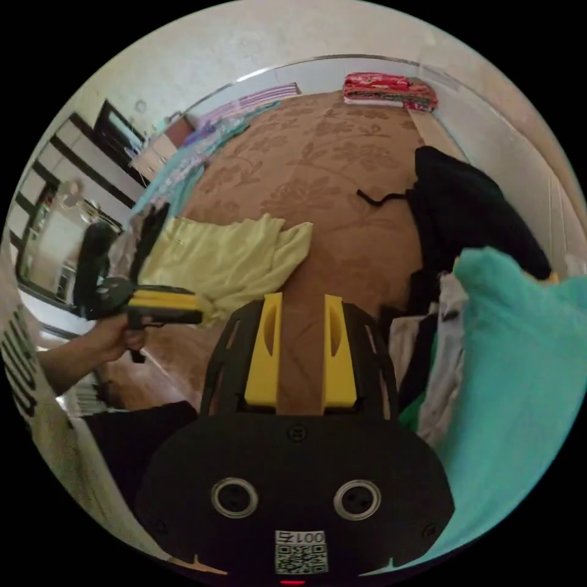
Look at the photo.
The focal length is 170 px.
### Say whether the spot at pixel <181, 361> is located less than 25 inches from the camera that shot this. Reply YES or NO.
YES

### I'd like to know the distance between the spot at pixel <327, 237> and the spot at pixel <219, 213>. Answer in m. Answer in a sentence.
The spot at pixel <327, 237> and the spot at pixel <219, 213> sit about 0.398 meters from each other.

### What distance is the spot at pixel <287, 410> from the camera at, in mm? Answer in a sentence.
From the viewpoint of this photo, the spot at pixel <287, 410> is 276 millimeters away.

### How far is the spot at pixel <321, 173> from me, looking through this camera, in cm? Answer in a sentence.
Looking through the camera, the spot at pixel <321, 173> is about 42.5 centimeters away.

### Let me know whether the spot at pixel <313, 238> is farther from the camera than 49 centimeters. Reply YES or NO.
NO

